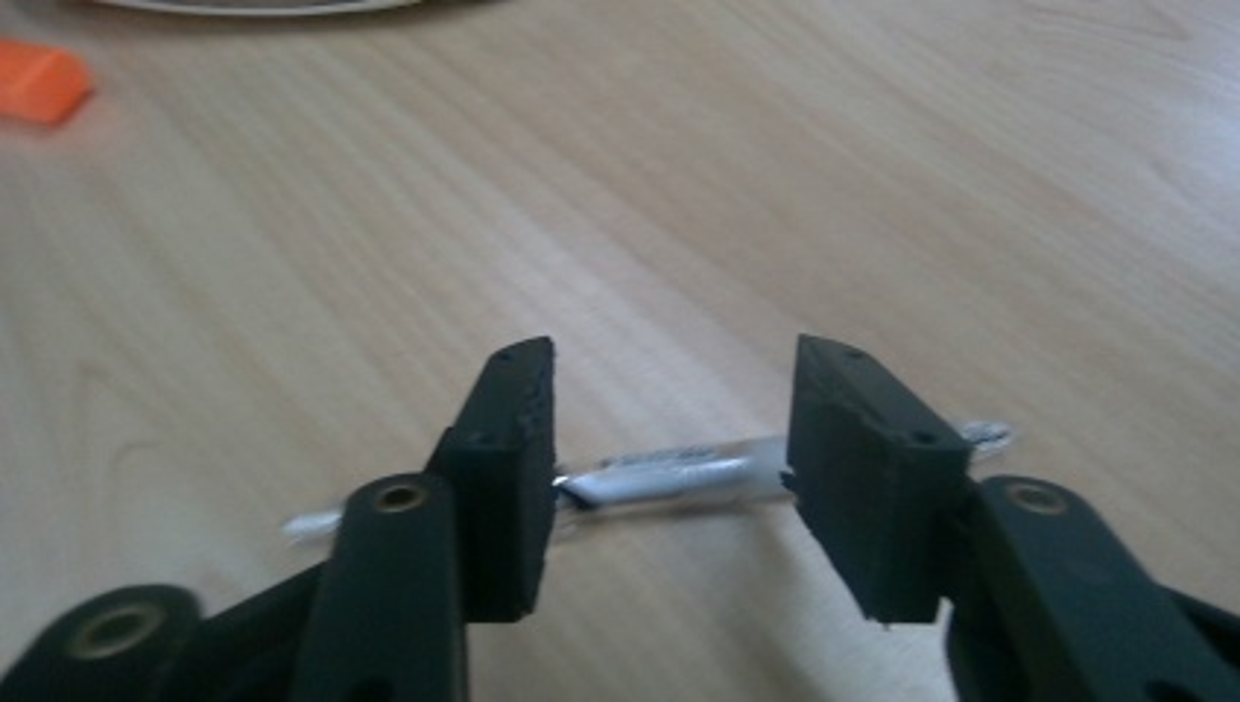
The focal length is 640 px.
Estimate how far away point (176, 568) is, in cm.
13.5
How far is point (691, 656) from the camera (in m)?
0.12
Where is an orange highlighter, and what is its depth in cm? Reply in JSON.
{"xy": [45, 77], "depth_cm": 19.8}
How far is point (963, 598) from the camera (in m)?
0.07
